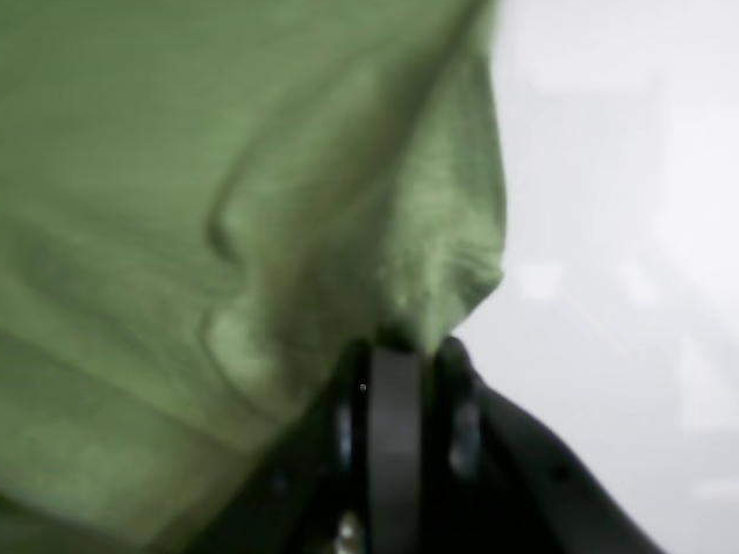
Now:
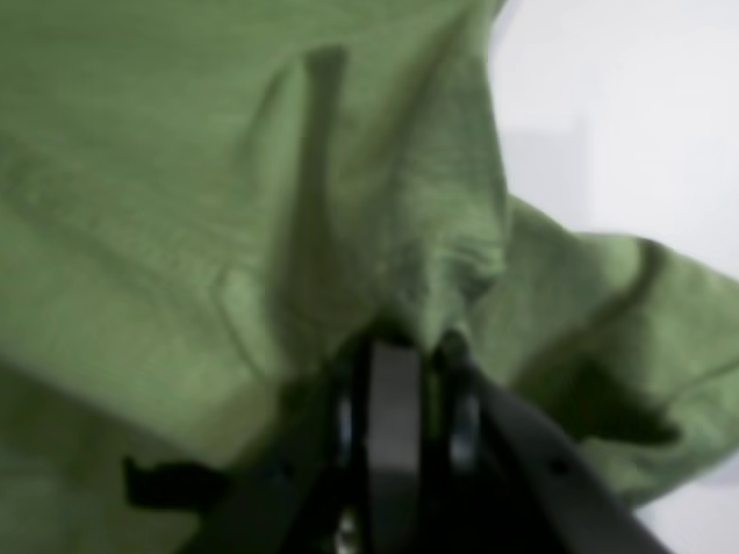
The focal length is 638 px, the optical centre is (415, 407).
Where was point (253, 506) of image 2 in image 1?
on the gripper
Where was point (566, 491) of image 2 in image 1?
on the gripper
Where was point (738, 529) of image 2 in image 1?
out of view
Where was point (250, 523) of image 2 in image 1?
on the gripper
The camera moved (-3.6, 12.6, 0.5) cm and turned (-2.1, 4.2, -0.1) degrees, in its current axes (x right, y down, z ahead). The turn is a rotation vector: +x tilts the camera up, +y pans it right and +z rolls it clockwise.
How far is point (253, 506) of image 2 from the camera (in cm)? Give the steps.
Match in image 1: it moves with the camera, so can't triangulate
Estimated depth ≈ 7.7 cm
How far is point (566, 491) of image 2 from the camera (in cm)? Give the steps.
Match in image 1: it moves with the camera, so can't triangulate
Estimated depth ≈ 7.7 cm
